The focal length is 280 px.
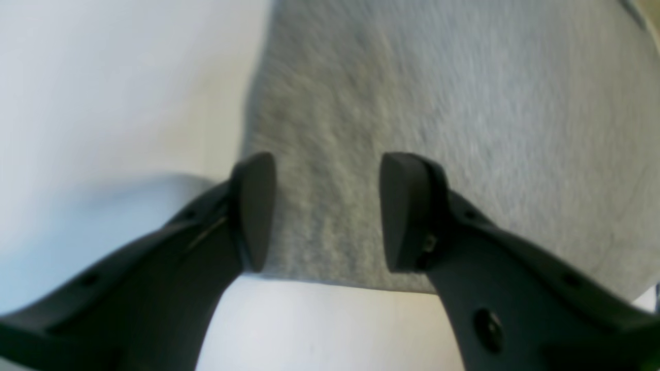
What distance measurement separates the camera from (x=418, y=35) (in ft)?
0.67

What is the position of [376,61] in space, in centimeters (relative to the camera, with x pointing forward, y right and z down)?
(18.4, 2.7, -8.4)

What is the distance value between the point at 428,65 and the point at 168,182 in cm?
18.2

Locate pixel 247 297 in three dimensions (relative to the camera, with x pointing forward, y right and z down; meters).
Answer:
(0.130, -0.041, 0.051)

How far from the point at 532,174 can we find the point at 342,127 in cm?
16.1

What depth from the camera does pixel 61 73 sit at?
122 millimetres

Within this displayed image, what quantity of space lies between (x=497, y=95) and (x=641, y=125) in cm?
22.3

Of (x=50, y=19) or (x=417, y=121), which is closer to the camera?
(x=50, y=19)

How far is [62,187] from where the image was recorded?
114mm

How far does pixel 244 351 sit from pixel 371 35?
0.646 ft

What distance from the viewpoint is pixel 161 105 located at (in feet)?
0.44

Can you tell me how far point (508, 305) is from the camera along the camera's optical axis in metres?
0.06

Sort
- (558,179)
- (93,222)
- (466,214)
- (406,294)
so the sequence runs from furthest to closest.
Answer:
(558,179) > (406,294) > (93,222) > (466,214)

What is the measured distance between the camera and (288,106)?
15.6 centimetres

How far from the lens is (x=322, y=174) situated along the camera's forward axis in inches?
6.10

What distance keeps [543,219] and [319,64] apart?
0.20 m

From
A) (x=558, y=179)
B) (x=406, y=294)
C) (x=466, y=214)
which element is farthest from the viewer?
(x=558, y=179)

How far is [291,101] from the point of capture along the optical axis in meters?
0.16

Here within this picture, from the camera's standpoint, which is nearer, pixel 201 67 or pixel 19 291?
pixel 19 291

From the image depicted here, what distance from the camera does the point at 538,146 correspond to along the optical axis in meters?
0.23

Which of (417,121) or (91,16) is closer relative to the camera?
(91,16)

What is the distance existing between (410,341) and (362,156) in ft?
0.35

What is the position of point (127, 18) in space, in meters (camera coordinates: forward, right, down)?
(0.137, -0.103, -0.084)
